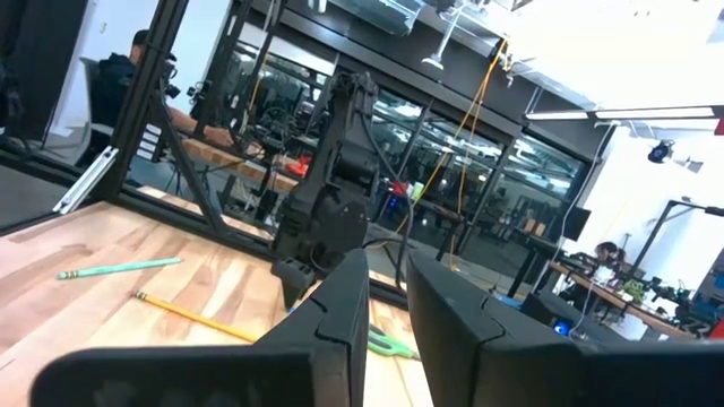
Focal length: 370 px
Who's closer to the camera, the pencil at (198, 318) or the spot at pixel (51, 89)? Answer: The pencil at (198, 318) is nearer the lens.
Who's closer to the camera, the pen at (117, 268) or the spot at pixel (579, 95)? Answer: The pen at (117, 268) is nearer the lens.
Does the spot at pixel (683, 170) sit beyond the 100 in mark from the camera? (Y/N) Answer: Y
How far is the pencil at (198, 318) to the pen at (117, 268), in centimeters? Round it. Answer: I get 15 cm.
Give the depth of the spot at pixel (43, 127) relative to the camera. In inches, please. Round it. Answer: Close to 106 in.
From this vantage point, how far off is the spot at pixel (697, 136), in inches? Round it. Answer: Its depth is about 162 in.
